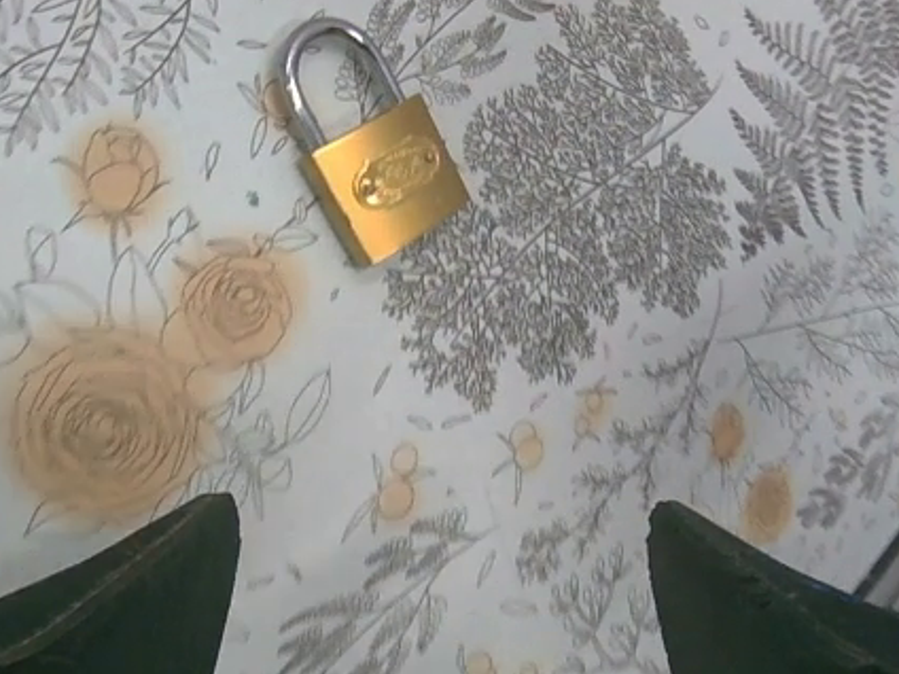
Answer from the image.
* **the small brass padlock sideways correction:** left: 14 millimetres
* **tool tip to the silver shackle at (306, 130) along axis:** 104 millimetres
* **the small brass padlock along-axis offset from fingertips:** 97 millimetres
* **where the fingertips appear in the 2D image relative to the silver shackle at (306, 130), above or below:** below
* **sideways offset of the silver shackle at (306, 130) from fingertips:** left: 34 millimetres
